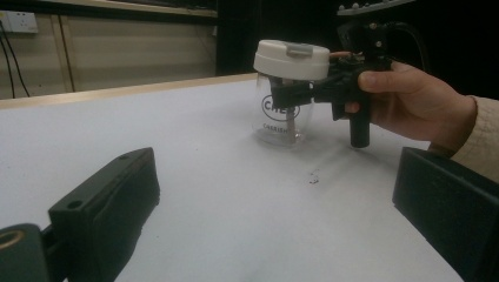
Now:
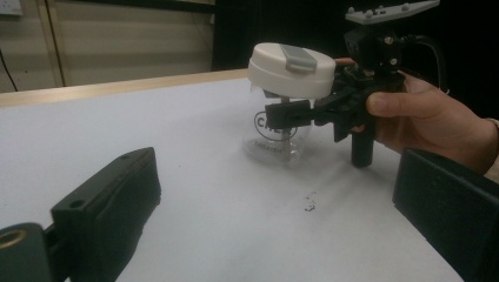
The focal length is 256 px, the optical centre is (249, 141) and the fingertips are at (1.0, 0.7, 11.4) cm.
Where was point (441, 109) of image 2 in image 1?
[424, 84]
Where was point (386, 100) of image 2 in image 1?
[375, 77]
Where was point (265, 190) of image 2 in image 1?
[273, 167]
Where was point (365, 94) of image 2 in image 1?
[356, 72]
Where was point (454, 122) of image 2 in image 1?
[437, 95]
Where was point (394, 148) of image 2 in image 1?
[388, 127]
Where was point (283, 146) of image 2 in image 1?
[288, 126]
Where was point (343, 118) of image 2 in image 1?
[338, 92]
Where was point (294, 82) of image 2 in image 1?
[294, 65]
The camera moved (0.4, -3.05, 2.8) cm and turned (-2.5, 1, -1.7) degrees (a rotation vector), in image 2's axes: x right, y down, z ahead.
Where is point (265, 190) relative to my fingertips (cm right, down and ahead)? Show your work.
Match in image 1: (273, 167)
Lens distortion: small
Without the rotation = (273, 167) rotated by (2.5, -1, 1.7) degrees = (268, 156)
Disparity in y = 156 − 190 = -34 px
Pixels from centre = 156 − 141 = 15 px
Depth = (focal length × move down − pixels from centre × move ahead) / disparity = (256 × (-3.05) − 15 × 2.8) / (-34) = (-780.8 − 42) / (-34) = -822.8 / (-34) = 24.2 cm
Right of the camera = (x − centre x) × depth / focal length = (265 − 249) × 24.2 / 256 = 1.5 cm
Down from the camera = (y − centre y) × depth / focal length = (190 − 141) × 24.2 / 256 = 4.6 cm
Offset = (right, down, depth) − fingertips = (1.5, 4.6, 24.2) − (1.0, 0.7, 11.4) = (0.5, 3.9, 12.8) cm
Between the fingers? no
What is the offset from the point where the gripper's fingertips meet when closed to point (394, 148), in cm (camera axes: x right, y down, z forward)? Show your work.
Match in image 1: (388, 127)
Lens distortion: small
Without the rotation = (388, 127) rotated by (2.5, -1, 1.7) degrees = (383, 120)
Disparity in y = 120 − 148 = -28 px
Pixels from centre = 120 − 141 = -21 px
Depth = (focal length × move down − pixels from centre × move ahead) / disparity = (256 × (-3.05) − (-21) × 2.8) / (-28) = (-780.8 − (-58.8)) / (-28) = -722 / (-28) = 25.8 cm
Right of the camera = (x − centre x) × depth / focal length = (394 − 249) × 25.8 / 256 = 14.6 cm
Down from the camera = (y − centre y) × depth / focal length = (148 − 141) × 25.8 / 256 = 0.7 cm
Offset = (right, down, depth) − fingertips = (14.6, 0.7, 25.8) − (1.0, 0.7, 11.4) = (13.6, 0.0, 14.4) cm
Between the fingers? no
